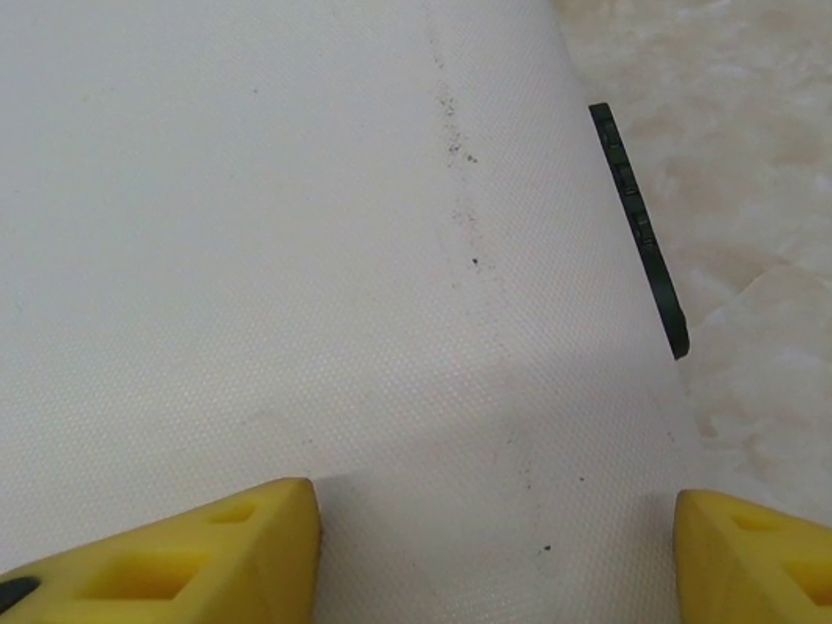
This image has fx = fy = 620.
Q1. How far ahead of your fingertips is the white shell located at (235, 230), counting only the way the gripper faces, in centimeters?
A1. 4.5 cm

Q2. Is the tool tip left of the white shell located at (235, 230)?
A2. no

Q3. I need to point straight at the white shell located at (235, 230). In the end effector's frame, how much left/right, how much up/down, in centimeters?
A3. 5.1 cm to the left, 3.1 cm up

